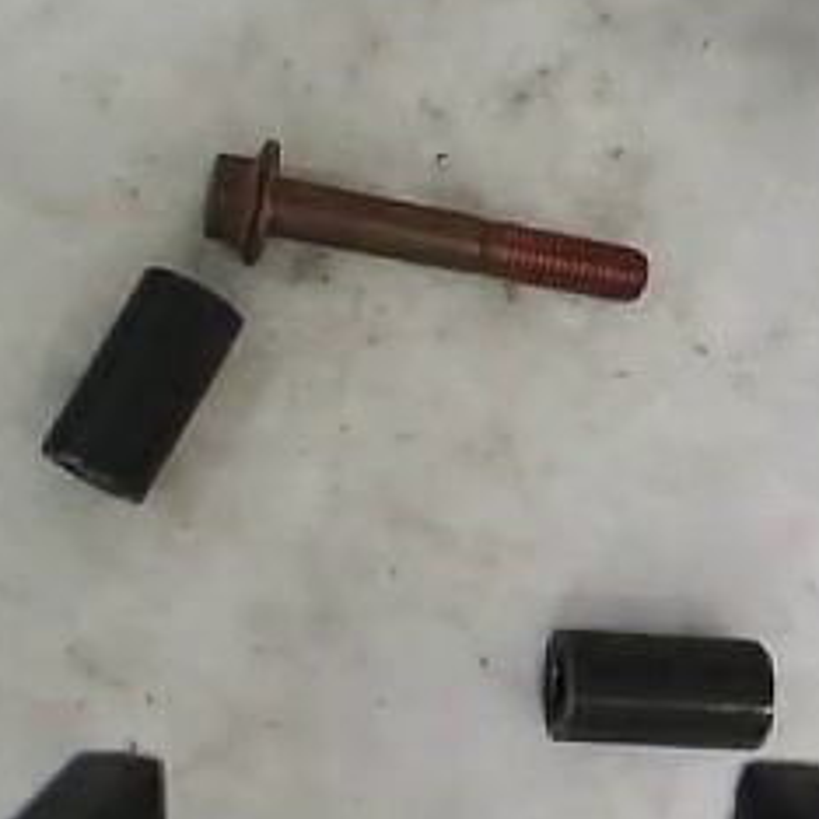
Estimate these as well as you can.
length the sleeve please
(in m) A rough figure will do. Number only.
0.04
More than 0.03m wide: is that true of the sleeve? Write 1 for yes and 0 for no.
0
